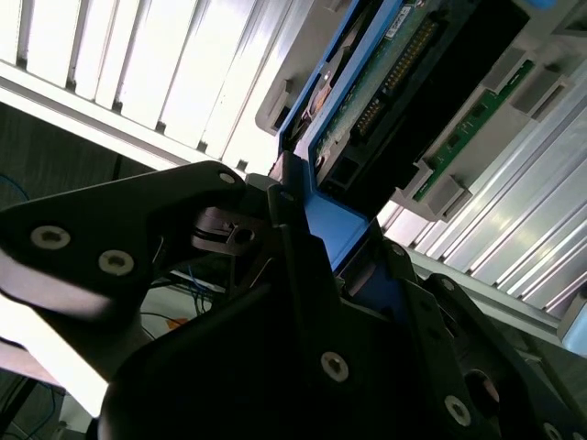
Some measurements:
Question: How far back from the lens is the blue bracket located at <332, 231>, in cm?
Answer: Approximately 13.0 centimetres.

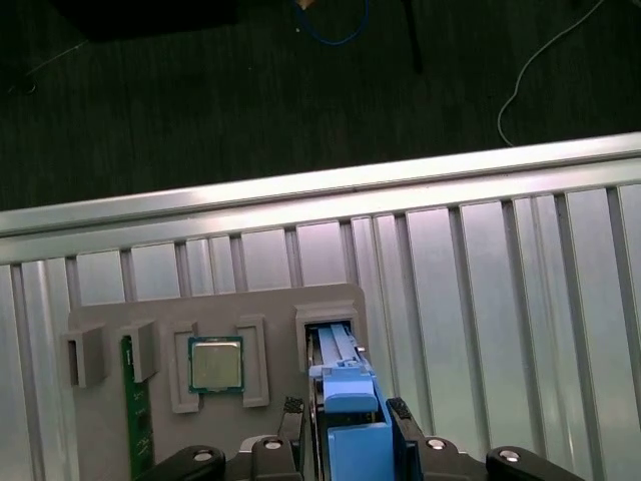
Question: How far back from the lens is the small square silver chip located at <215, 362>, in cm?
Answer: Approximately 25.8 centimetres.

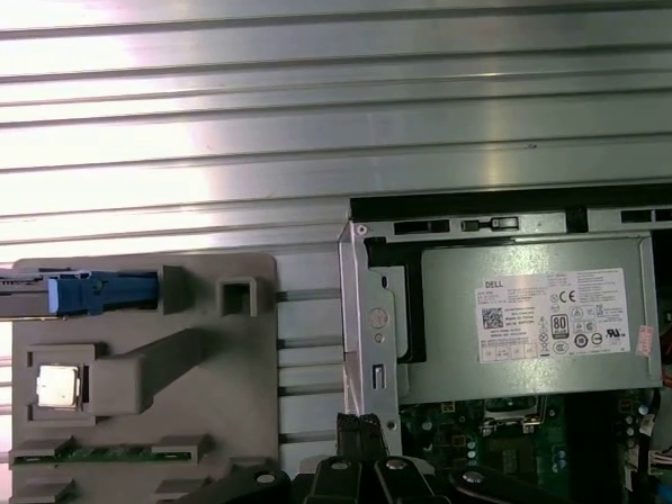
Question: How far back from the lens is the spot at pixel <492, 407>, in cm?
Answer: Approximately 35.5 centimetres.

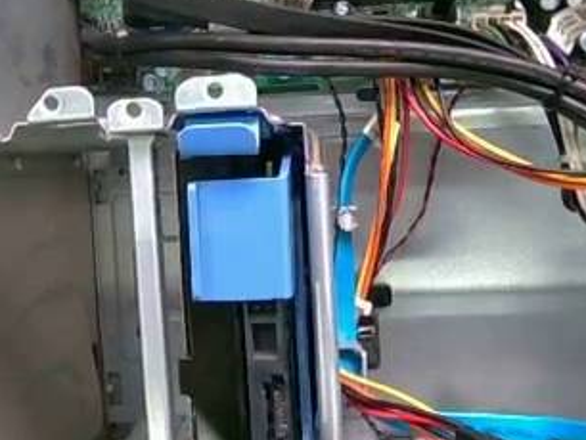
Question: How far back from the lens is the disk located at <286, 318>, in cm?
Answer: Approximately 16.8 centimetres.

